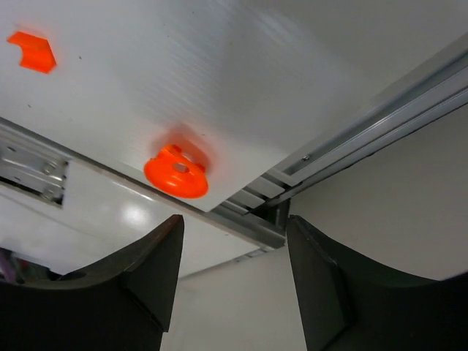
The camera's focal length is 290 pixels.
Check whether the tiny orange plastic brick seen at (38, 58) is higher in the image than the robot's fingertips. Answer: Yes.
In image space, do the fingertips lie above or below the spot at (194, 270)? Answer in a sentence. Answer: In the photo, the fingertips are above the spot at (194, 270).
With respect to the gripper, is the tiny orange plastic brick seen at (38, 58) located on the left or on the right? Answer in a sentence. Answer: To reach the tiny orange plastic brick seen at (38, 58), the hand has to go left.
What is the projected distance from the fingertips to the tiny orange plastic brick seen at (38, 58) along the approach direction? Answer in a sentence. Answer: In the gripper's forward direction, the gap from the tips to the tiny orange plastic brick seen at (38, 58) measures 0.068 meters.
